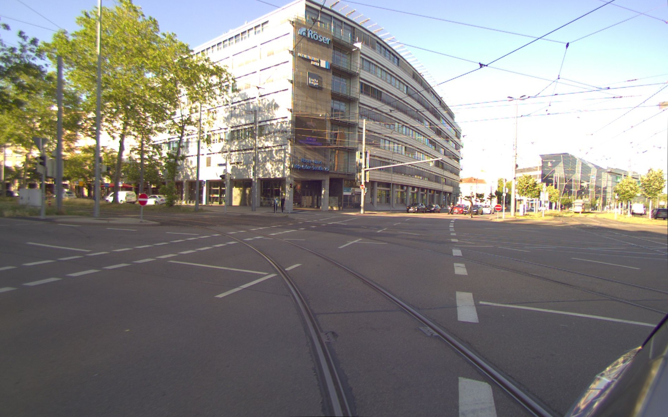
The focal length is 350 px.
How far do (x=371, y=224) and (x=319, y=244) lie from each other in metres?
10.1

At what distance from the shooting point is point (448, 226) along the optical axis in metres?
20.6

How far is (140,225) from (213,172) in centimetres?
3667

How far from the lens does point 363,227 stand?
17.9m

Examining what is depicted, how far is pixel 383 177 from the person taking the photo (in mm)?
51140

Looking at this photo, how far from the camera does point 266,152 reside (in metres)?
43.8

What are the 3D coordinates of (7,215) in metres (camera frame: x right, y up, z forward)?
(-17.35, -0.56, 18.63)

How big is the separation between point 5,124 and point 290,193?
125ft

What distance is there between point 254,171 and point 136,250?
30.1 m

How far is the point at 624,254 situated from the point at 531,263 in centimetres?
459

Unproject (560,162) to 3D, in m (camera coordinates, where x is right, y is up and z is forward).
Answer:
(23.51, 4.17, 35.20)

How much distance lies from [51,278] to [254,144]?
33.8 metres

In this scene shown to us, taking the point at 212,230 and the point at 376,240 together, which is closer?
the point at 376,240

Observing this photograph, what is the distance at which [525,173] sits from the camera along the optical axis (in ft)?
165

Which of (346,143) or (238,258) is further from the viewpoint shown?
(346,143)

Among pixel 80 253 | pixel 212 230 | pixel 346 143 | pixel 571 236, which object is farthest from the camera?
pixel 346 143

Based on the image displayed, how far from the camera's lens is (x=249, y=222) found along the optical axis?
61.7 feet

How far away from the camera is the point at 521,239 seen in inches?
566

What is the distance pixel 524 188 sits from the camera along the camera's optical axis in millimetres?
50126

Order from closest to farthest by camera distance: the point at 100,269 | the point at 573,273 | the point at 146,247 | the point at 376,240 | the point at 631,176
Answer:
the point at 100,269, the point at 573,273, the point at 146,247, the point at 376,240, the point at 631,176

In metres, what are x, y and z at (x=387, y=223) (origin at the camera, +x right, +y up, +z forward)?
(3.62, -1.16, 21.42)

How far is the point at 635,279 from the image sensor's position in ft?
22.9

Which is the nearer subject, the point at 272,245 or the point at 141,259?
the point at 141,259
